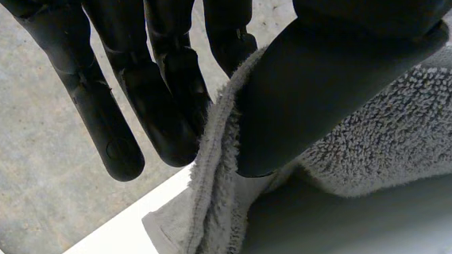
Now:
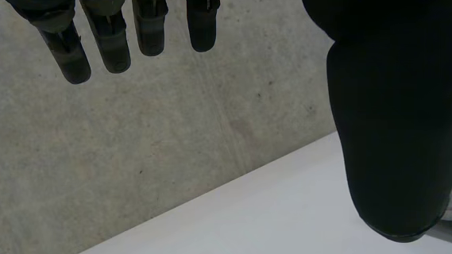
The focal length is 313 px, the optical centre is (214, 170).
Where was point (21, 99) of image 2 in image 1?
[12, 71]
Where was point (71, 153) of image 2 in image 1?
[77, 121]
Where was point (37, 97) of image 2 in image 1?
[29, 66]
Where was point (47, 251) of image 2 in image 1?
[75, 224]
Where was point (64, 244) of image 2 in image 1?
[91, 215]
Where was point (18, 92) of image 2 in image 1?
[8, 64]
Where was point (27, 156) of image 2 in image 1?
[33, 131]
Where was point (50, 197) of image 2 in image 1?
[66, 170]
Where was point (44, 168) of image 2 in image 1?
[54, 141]
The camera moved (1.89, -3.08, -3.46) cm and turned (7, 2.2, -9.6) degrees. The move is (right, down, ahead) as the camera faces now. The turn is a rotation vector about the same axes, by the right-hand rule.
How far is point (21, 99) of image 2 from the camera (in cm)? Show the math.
In image 1: (12, 71)
Lens distortion: small
Corrected for the turn = (12, 71) rotated by (-7, -2.2, 9.6) degrees = (19, 77)
Parallax in y = 77 - 99 = -22 px
Pixels from centre = 77 - 170 = -93 px
Depth = (focal length * move down - pixels from centre * move ahead) / parallax = (313 * (-3.08) - (-93) * (-3.46)) / (-22) = (-964.04 - 321.78) / (-22) = -1285.82 / (-22) = 58.4 cm
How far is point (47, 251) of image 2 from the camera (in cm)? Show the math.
In image 1: (75, 224)
Lens distortion: small
Corrected for the turn = (75, 224) rotated by (-7, -2.2, 9.6) degrees = (46, 239)
Parallax in y = 239 - 251 = -12 px
Pixels from centre = 239 - 170 = 69 px
Depth = (focal length * move down - pixels from centre * move ahead) / parallax = (313 * (-3.08) - 69 * (-3.46)) / (-12) = (-964.04 - (-238.74)) / (-12) = -725.3 / (-12) = 60.4 cm
